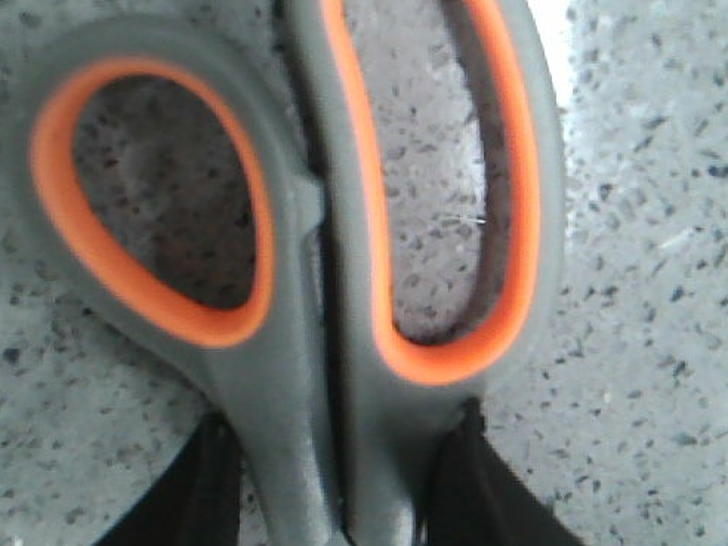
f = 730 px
If you measured straight from pixel 506,379 to pixel 30,136 with a ruler, what would you get? Reply in plain English.
3.3in
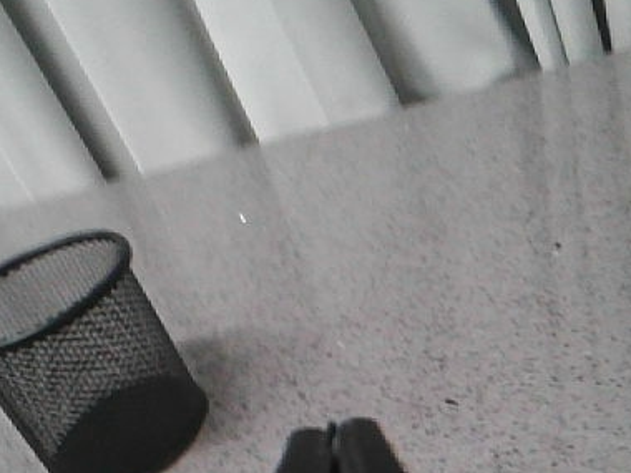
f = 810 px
If you measured straight from pixel 317,379 to pixel 430,53 with a ruler, what would you get? Reply in plain English.
14.7in
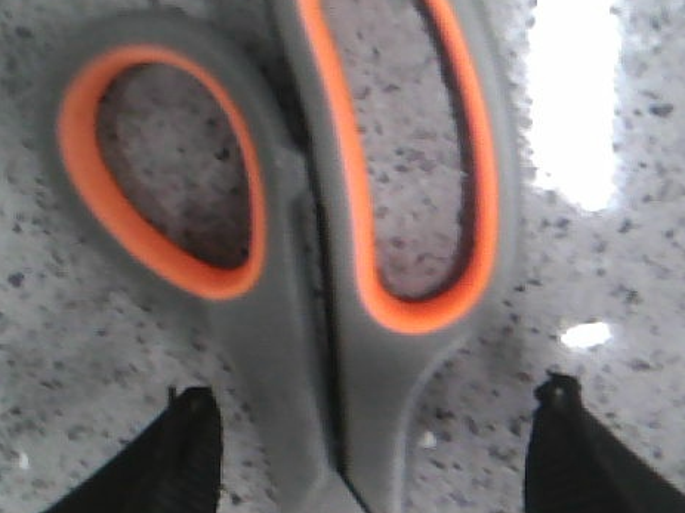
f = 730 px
If you measured straight from pixel 465,195 to pixel 663,284 with a ruler, what would you get? Reply in plain English.
1.6in
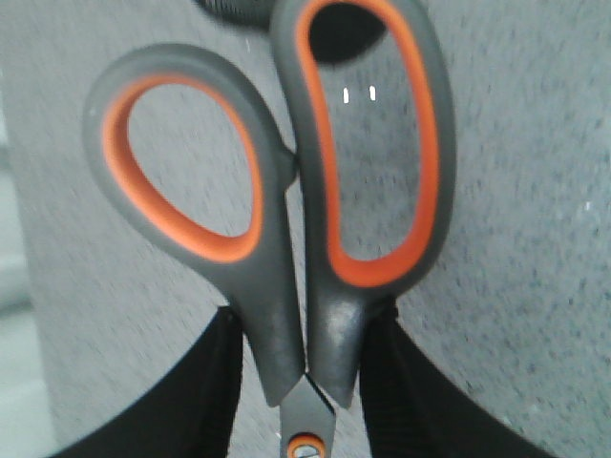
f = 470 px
If you measured straight from pixel 489,37 to pixel 133,243 with a ruler, what would you get? Reply in plain English.
12.0in
